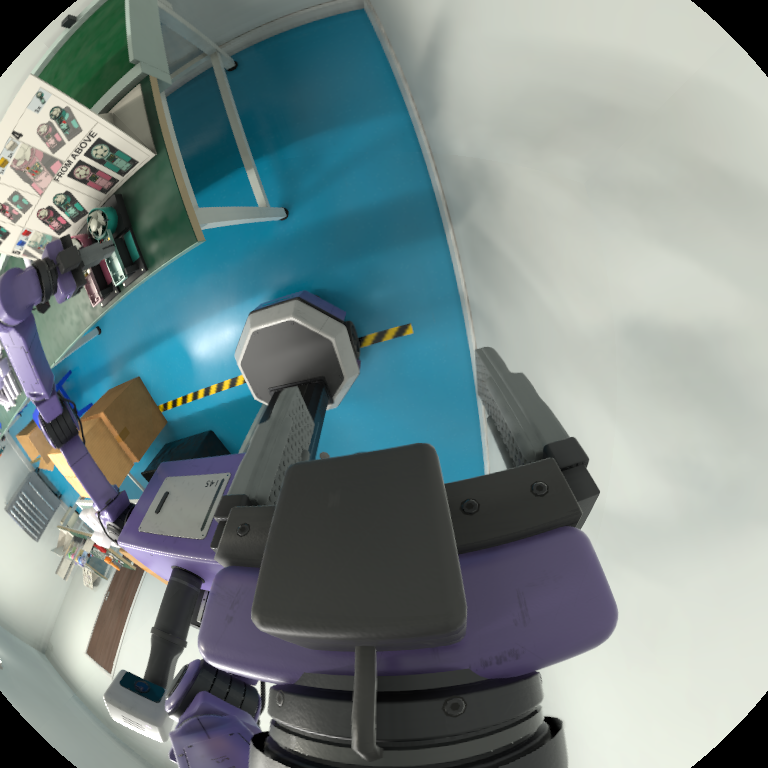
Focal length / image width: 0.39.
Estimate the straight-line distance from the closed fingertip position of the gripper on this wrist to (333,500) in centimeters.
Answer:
11.2

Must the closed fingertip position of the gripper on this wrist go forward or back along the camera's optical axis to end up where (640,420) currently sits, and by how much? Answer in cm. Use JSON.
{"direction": "forward", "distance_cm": 10.9}

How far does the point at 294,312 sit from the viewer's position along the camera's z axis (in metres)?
0.994

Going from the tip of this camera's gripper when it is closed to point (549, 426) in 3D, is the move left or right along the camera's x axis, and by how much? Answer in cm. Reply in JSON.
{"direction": "right", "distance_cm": 5.3}

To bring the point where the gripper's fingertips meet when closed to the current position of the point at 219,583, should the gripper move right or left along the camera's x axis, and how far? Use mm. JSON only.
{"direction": "left", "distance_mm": 44}

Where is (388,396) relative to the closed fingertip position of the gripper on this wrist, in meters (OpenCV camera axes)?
(0.020, 0.059, 1.313)

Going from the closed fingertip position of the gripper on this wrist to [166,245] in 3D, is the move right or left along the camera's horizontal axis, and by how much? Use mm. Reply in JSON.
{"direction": "left", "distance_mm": 389}

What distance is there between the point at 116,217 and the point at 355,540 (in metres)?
0.650

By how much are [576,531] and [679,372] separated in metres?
0.287

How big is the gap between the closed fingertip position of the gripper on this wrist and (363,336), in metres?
1.164

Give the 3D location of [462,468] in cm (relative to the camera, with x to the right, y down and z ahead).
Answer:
(49.6, 53.4, 177.6)

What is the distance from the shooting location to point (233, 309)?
120.5 centimetres

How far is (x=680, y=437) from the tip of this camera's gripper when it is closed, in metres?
0.312

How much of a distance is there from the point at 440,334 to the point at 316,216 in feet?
2.408

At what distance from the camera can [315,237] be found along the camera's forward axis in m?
1.061

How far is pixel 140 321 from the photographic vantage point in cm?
119.4

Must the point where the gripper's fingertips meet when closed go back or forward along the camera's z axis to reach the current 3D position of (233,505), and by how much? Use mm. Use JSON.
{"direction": "back", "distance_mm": 70}

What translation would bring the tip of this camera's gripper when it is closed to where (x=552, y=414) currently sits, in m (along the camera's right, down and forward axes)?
(0.057, 0.008, -0.065)

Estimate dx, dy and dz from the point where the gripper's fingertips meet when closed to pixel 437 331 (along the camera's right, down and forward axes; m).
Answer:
(0.235, -0.237, 1.133)

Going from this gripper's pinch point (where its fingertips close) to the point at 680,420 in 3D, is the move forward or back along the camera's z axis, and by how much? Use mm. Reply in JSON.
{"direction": "forward", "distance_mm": 35}
